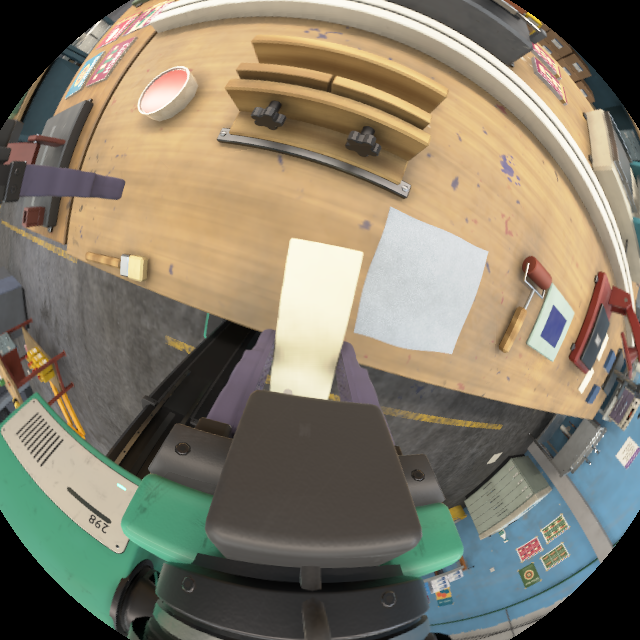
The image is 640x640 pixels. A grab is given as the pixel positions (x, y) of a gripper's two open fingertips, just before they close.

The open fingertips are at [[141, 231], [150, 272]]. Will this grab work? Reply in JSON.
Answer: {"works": false, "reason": "slips"}

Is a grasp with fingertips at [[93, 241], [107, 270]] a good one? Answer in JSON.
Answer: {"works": false, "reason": "off_balance"}

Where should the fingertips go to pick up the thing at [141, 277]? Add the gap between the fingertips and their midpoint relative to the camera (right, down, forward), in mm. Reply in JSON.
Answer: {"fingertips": [[113, 271], [115, 251]], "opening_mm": 41, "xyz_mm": [-391, -111, 289]}

